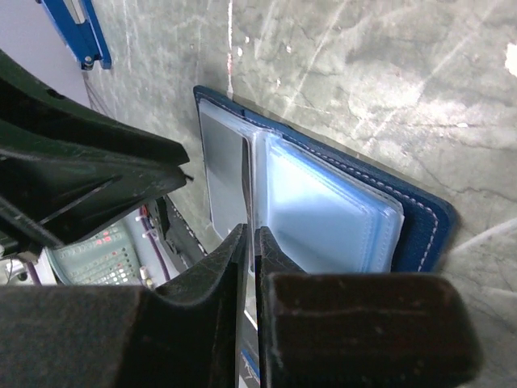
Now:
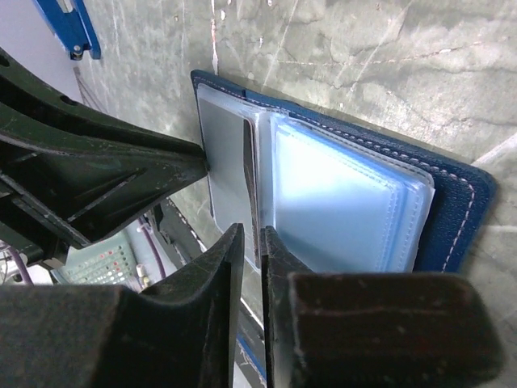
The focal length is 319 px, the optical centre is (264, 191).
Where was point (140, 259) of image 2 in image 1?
[143, 262]
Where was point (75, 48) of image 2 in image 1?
[86, 58]
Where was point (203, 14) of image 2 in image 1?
[219, 47]
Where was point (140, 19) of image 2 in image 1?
[154, 40]
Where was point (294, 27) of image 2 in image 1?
[312, 76]
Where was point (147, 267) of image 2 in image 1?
[150, 269]
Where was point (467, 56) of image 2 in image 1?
[484, 133]
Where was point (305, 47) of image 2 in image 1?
[323, 96]
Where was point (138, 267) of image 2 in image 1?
[142, 269]
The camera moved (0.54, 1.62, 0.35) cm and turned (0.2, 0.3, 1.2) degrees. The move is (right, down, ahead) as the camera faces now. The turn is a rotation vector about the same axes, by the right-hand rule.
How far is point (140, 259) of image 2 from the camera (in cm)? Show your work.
Match in image 1: (143, 262)
Lens distortion: small
Corrected for the turn = (143, 262) rotated by (-0.2, -0.3, -1.2) degrees = (143, 266)
Disparity in y = 266 - 259 = 7 px, too small to triangulate
Depth by eye ≈ 76.7 cm
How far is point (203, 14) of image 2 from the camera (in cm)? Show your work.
Match in image 1: (219, 47)
Lens distortion: small
Corrected for the turn = (219, 47) rotated by (-0.2, -0.3, -1.2) degrees = (214, 49)
Disparity in y = 49 - 14 = 35 px
Pixels from centre = 49 - 191 = -142 px
Depth = (focal length * move down - pixels from centre * move ahead) / disparity = (319 * 1.62 - (-142) * 0.35) / 35 = (516.78 - (-49.7)) / 35 = 566.48 / 35 = 16.2 cm
